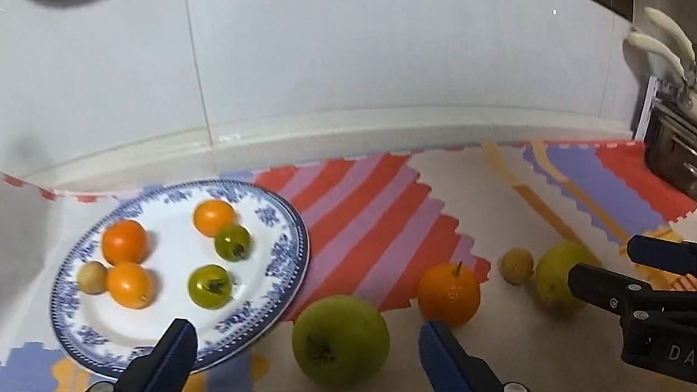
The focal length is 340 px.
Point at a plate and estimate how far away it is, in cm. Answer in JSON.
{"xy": [178, 245], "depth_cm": 26.8}
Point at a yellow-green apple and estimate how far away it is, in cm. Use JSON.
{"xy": [562, 275], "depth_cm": 16.8}
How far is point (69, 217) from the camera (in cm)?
29.9
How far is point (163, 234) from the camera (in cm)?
28.2
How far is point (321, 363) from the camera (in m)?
0.15
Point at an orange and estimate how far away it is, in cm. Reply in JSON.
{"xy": [449, 294], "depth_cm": 17.8}
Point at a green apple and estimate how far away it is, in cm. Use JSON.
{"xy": [340, 340], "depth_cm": 15.3}
